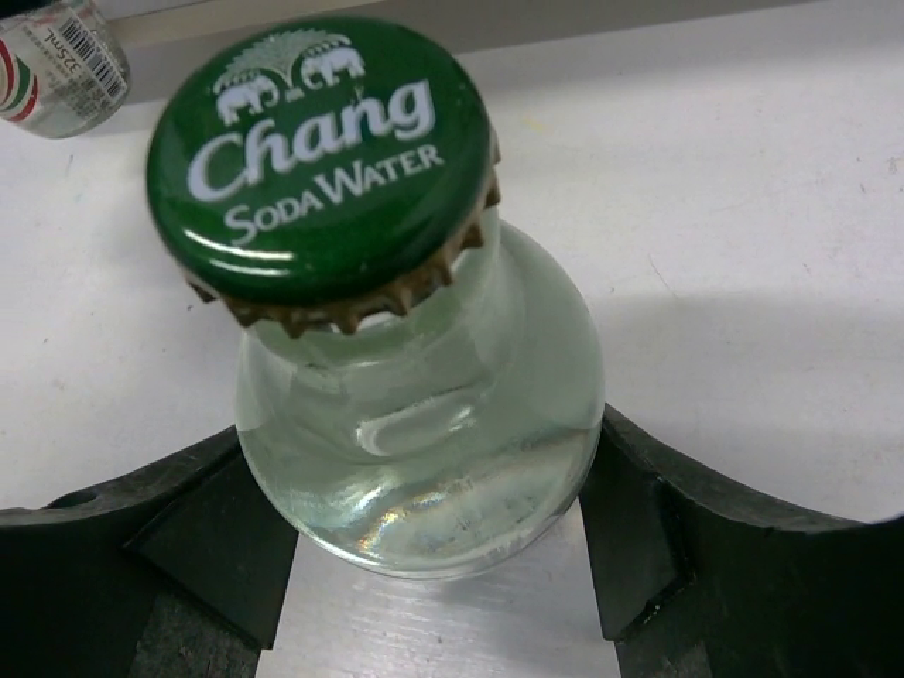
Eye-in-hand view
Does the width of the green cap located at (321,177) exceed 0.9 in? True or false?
True.

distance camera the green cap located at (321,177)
2.3 in.

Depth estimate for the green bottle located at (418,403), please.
3.4 in.

